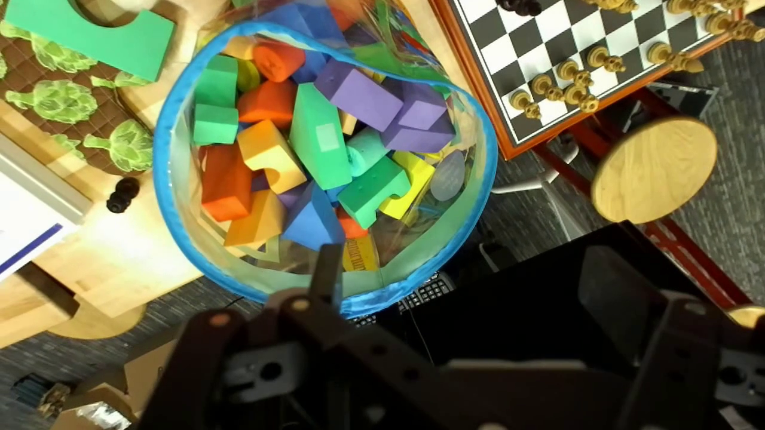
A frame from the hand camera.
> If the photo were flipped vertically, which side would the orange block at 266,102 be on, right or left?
Left
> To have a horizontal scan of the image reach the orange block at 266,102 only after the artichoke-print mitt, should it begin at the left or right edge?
Left
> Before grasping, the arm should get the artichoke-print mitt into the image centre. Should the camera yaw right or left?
Left
